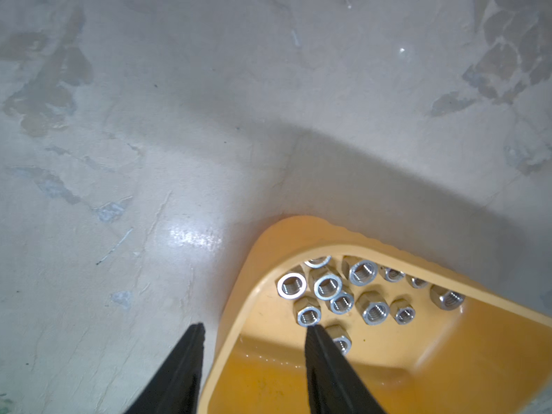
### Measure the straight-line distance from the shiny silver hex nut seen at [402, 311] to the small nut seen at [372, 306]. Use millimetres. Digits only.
42

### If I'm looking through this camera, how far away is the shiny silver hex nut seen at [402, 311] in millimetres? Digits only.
213

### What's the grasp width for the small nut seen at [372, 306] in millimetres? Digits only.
23

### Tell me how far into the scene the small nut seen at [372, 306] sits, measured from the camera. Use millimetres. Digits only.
195

